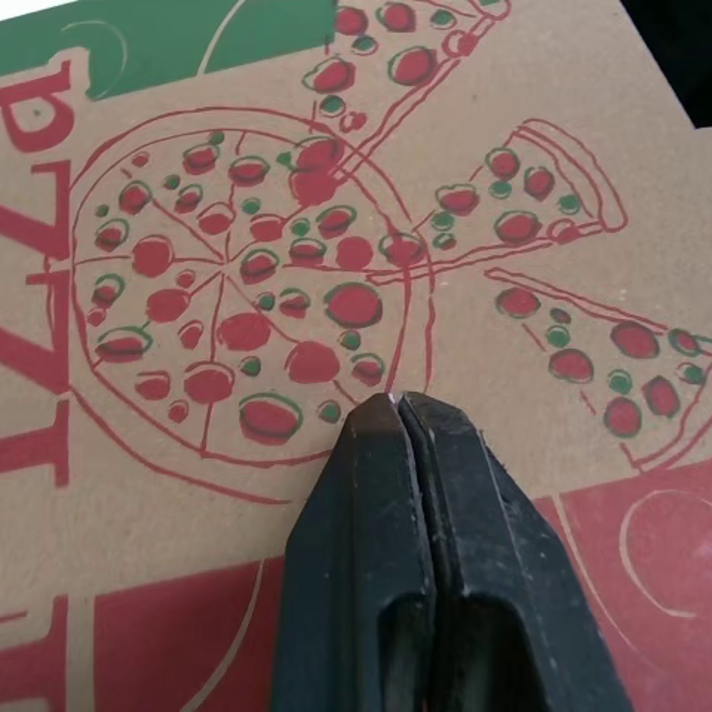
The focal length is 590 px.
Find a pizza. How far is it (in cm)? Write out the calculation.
Location: (235, 327)
Endpoints: (74, 287), (413, 287)
Size in pixels = 413 - 74 = 339 px
Actual size ≈ 7.1 cm
Depth = focal length × actual size / size in pixels = 590 × 7.1 / 339 = 12.4 cm
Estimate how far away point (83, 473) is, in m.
0.103
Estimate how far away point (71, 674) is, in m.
0.088
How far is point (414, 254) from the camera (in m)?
0.119
